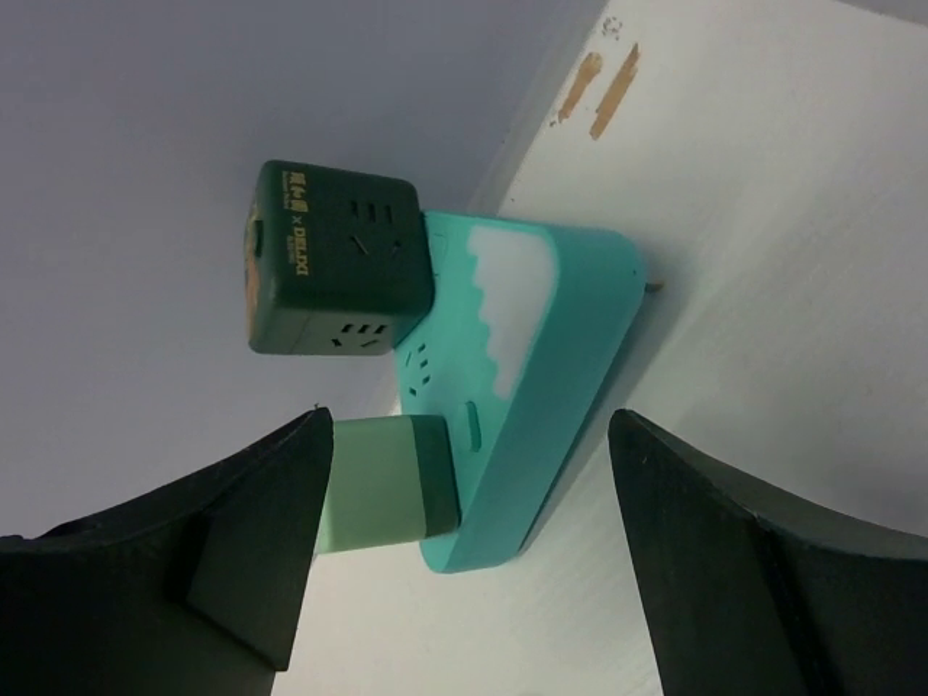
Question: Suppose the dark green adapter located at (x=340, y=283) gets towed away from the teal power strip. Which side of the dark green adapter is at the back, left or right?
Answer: right

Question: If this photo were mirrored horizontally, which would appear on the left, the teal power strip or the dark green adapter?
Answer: the teal power strip

